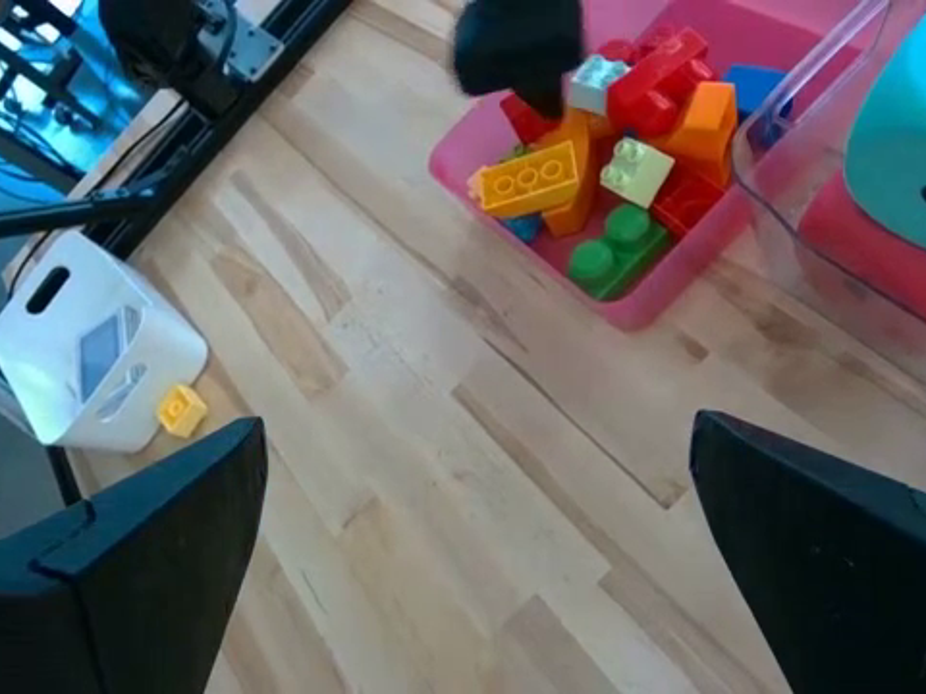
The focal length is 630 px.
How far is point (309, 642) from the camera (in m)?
0.43
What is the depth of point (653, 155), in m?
0.37
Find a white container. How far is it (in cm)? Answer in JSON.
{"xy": [91, 357], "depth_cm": 58.8}
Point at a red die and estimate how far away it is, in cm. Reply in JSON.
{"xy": [901, 251], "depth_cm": 27.3}
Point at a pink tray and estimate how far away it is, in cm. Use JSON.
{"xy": [454, 159], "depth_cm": 45.0}
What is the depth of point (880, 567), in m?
0.07
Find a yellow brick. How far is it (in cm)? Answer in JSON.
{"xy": [178, 407], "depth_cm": 53.3}
